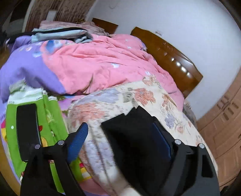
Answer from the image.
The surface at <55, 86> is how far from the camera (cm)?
27.5 cm
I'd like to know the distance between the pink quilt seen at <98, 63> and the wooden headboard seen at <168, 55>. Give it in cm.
155.2 cm
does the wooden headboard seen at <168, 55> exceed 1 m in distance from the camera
yep
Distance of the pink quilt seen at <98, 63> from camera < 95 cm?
yep
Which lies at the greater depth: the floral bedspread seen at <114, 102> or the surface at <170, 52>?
the surface at <170, 52>
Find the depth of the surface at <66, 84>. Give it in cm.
31.1 cm
